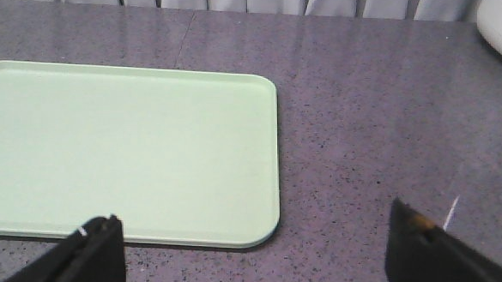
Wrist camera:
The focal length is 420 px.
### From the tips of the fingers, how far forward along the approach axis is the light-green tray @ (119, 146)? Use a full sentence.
Moving straight along its axis, the tool tip reaches the level of the light-green tray @ (119, 146) after 30.1 centimetres.

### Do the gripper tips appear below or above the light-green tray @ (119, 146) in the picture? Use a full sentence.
In the picture, the gripper tips are below the light-green tray @ (119, 146).

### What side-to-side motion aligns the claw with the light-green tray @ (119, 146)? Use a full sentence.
Lining my fingers up with the light-green tray @ (119, 146) takes a sideways move of 13.3 centimetres left.

